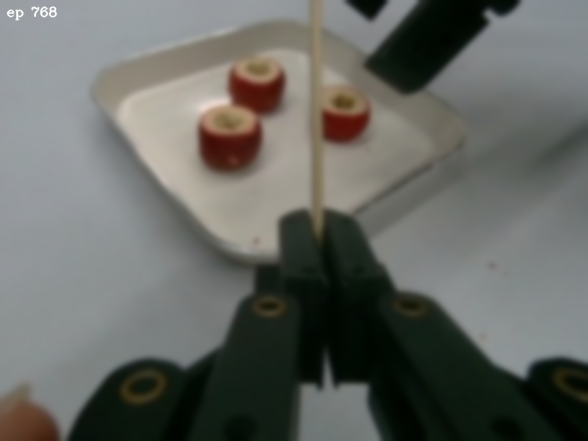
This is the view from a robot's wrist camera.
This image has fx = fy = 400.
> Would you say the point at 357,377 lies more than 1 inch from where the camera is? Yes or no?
Yes
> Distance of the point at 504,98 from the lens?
10.4 inches
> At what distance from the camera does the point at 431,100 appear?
8.6 inches
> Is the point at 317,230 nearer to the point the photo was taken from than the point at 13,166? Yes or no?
Yes
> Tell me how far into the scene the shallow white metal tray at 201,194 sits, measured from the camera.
6.9 inches
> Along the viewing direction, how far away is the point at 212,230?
6.4 inches
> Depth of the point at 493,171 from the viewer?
8.4 inches
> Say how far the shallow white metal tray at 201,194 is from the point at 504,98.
8.2 inches
